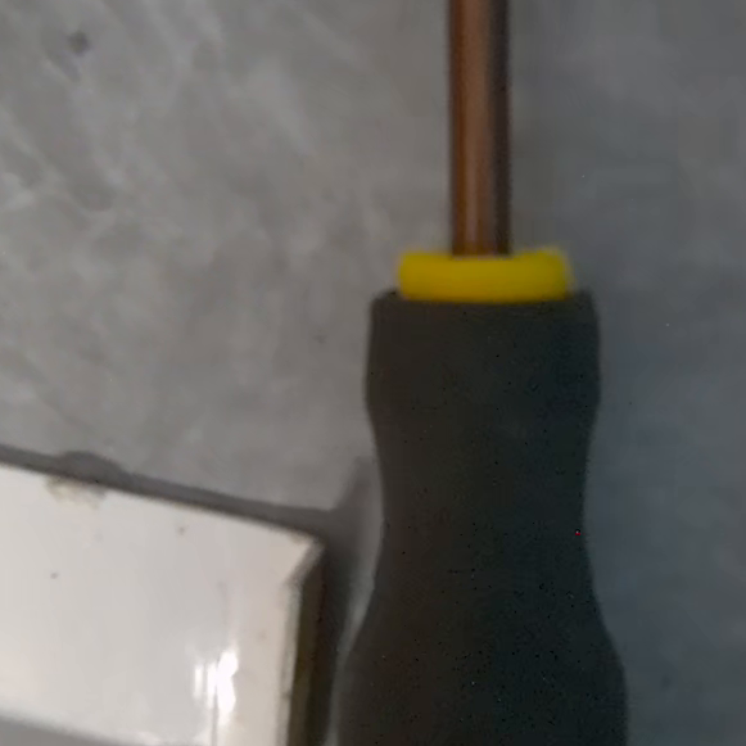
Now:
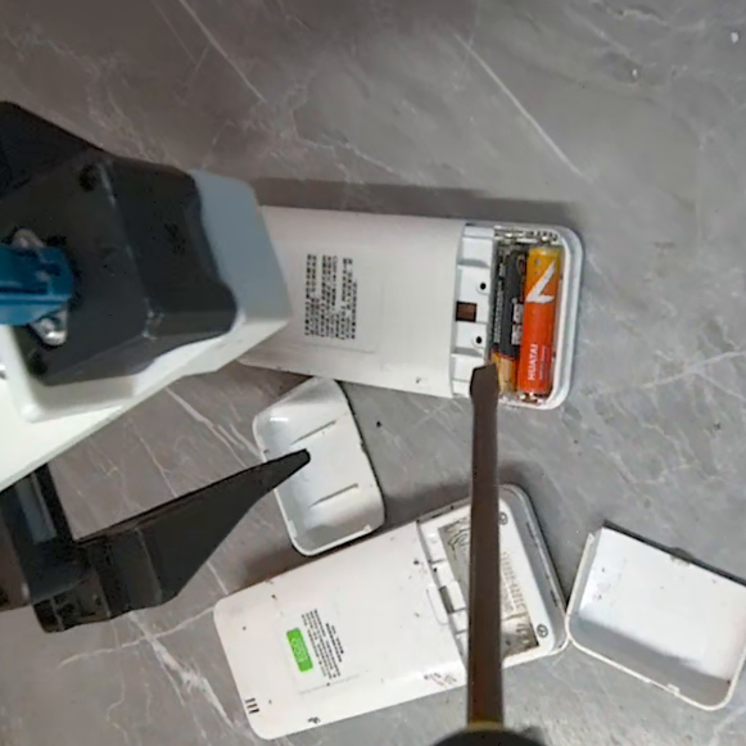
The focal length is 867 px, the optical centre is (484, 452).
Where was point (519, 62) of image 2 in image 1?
out of view
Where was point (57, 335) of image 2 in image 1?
moved
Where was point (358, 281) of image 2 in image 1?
out of view
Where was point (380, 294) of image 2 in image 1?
out of view
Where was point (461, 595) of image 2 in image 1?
out of view
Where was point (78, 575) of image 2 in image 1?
out of view
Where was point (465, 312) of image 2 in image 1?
out of view
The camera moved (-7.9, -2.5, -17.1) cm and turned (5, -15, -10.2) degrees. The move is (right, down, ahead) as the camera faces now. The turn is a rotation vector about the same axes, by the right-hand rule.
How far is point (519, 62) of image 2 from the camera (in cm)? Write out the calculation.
In image 1: out of view, so can't triangulate
Estimated depth ≈ 27.3 cm
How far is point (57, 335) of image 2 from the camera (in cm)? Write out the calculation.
In image 1: it moved, so can't triangulate
Estimated depth ≈ 17.0 cm
